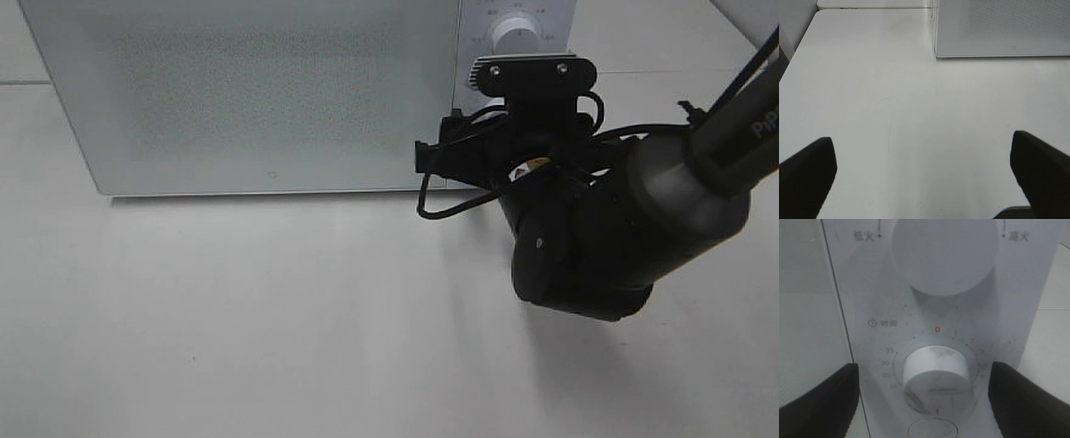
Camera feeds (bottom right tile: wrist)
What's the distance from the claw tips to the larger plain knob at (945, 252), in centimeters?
7 cm.

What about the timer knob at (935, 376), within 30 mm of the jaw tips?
Yes.

